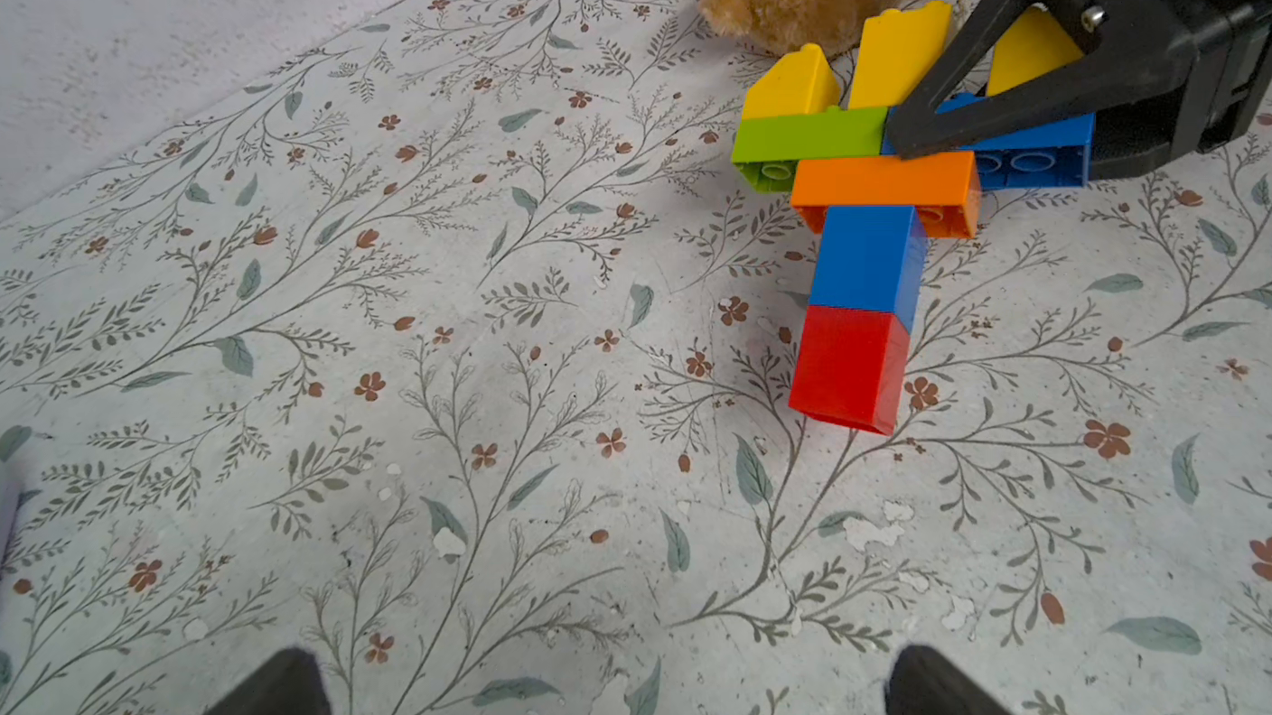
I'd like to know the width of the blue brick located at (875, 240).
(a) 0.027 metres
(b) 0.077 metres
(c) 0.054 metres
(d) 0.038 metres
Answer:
(d) 0.038 metres
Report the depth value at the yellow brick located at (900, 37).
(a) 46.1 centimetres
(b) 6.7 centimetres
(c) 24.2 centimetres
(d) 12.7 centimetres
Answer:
(c) 24.2 centimetres
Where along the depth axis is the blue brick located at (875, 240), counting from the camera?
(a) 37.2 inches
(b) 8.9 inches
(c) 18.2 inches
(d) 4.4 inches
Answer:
(b) 8.9 inches
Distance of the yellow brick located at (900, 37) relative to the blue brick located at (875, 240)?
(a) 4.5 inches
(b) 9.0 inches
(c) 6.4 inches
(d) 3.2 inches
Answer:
(d) 3.2 inches
